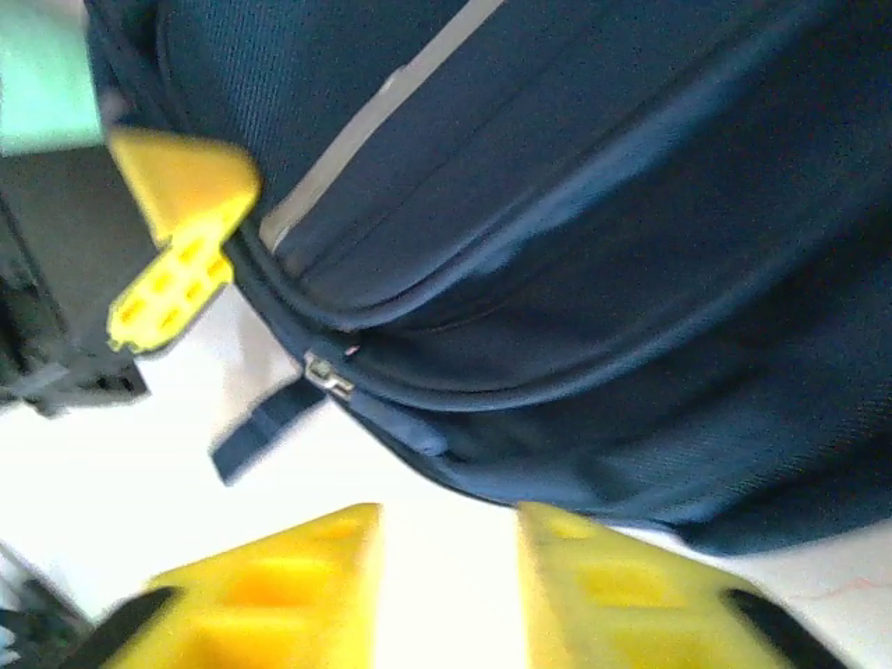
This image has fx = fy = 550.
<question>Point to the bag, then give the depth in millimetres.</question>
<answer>(600, 265), 143 mm</answer>
